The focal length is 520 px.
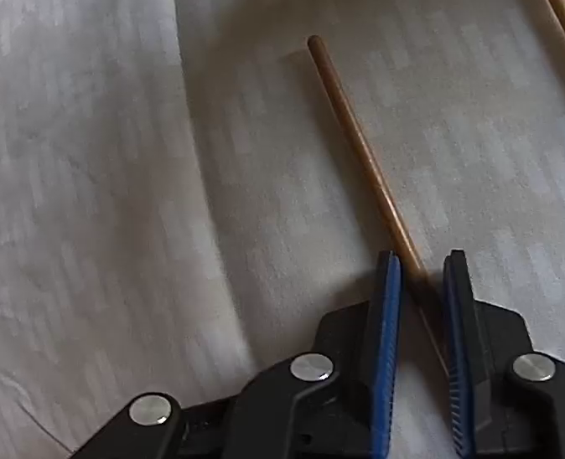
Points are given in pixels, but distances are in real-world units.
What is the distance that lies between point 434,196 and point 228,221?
0.183 feet

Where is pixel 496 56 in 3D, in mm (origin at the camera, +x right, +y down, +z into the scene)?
(57, -46, 124)

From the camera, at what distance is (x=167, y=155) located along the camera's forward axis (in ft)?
0.483

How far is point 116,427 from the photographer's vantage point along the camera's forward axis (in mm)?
77

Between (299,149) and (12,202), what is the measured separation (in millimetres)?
104

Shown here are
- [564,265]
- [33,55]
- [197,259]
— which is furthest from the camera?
[33,55]

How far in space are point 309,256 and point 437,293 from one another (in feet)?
0.112

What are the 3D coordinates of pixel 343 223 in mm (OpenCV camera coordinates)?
(16, -2, 133)

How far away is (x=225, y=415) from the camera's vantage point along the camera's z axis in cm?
8.3

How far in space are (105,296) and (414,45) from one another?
0.382 feet

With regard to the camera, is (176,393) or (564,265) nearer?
(564,265)

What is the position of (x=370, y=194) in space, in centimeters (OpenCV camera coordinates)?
(2.3, -0.9, 13.2)

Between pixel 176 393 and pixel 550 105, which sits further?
pixel 176 393

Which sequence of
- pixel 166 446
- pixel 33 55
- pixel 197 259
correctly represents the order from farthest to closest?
pixel 33 55 > pixel 197 259 > pixel 166 446

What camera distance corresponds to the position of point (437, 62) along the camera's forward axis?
0.128 meters

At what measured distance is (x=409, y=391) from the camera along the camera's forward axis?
12.8 cm

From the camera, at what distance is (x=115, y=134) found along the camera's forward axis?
0.500 feet

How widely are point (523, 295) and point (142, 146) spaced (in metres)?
0.114

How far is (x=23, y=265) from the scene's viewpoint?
16.1 cm

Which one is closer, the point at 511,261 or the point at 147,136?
the point at 511,261

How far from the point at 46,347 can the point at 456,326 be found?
13.1 cm

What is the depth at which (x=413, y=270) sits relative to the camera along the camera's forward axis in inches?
5.04

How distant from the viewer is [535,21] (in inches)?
4.76
